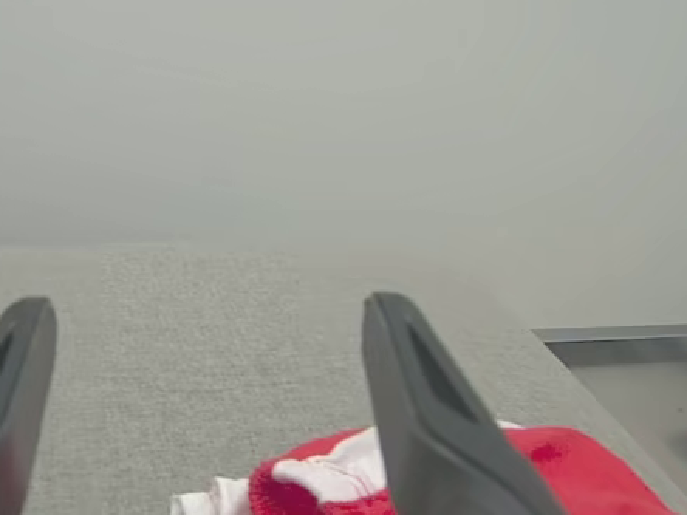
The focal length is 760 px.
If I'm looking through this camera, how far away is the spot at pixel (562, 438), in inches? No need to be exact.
Around 10 inches.

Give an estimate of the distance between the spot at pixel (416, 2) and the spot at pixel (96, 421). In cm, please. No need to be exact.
Just about 54 centimeters.

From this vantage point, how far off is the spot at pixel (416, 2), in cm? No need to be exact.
It's 70 centimeters away.

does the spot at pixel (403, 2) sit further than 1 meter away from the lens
No.

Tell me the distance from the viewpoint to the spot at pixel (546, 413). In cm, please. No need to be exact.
It's roughly 36 centimeters from the lens.

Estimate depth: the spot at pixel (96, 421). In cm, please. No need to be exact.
About 27 centimeters from the camera.

